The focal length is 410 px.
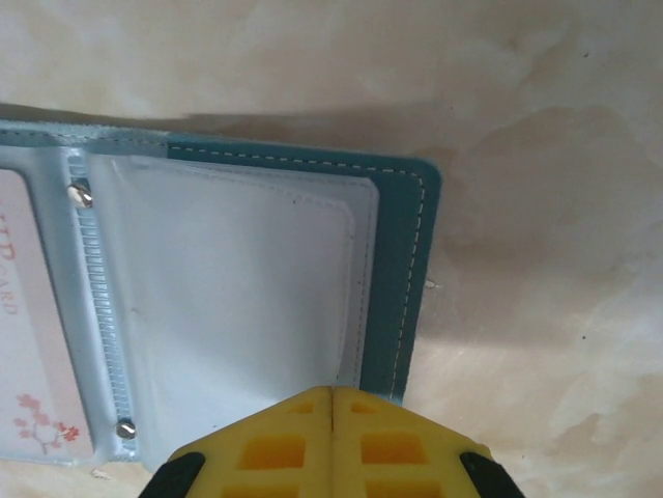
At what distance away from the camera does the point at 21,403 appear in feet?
0.378

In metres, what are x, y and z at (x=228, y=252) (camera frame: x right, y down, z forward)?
(-0.024, 0.000, 0.096)

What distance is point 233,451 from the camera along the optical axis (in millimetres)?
65

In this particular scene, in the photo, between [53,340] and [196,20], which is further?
[53,340]

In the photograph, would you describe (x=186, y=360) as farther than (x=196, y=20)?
Yes

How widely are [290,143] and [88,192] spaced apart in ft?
0.161

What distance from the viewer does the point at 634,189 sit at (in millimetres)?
90

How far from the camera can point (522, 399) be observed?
115 millimetres

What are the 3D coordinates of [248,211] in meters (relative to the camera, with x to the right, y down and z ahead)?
(-0.019, -0.009, 0.092)

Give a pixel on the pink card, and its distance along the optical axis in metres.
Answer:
(26,352), 0.108 metres

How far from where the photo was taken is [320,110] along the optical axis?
87 mm

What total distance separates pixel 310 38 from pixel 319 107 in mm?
13

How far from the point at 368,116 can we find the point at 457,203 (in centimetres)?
2.8

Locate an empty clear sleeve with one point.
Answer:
(238,279)

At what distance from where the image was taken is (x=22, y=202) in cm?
9.3

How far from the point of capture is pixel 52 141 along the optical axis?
0.090 m

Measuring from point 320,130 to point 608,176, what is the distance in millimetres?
64

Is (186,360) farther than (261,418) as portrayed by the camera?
Yes

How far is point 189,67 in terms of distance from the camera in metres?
0.086
